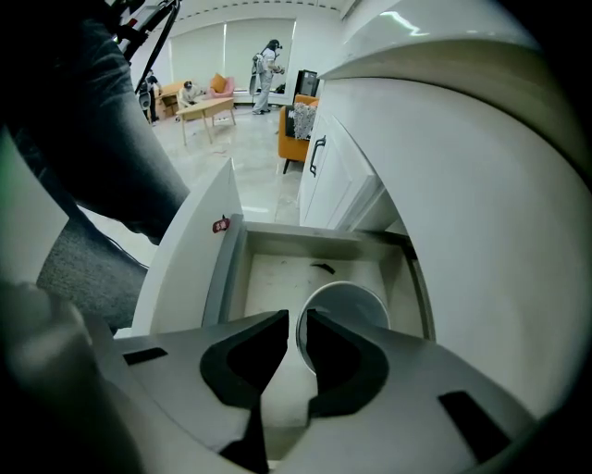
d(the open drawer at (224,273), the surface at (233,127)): 101 inches
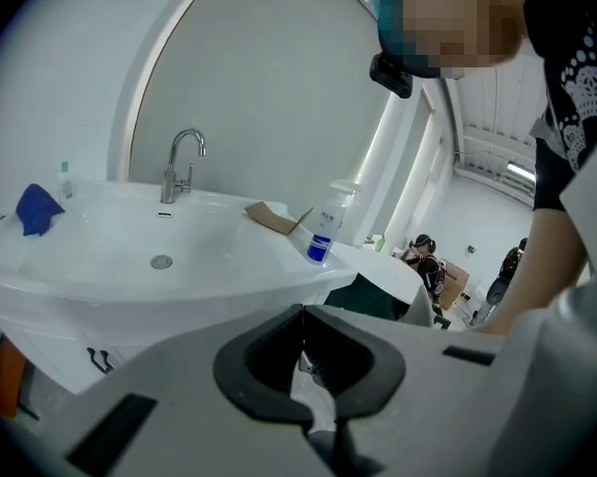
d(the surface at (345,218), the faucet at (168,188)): 52 inches
